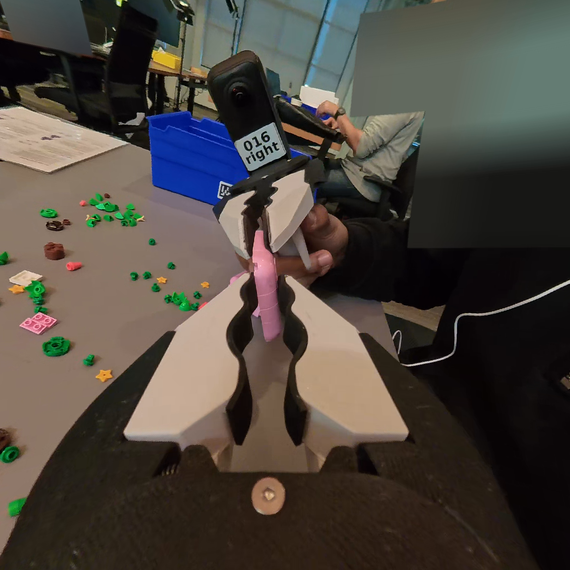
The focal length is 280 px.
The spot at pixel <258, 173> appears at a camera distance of twenty-six centimetres.
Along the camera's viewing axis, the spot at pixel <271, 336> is fifteen centimetres out.
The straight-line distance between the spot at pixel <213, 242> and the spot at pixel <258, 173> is seventeen centimetres.
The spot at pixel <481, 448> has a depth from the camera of twenty-two centimetres.
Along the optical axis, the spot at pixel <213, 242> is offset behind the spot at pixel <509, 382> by nineteen centimetres.
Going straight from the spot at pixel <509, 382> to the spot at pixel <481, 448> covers six centimetres.
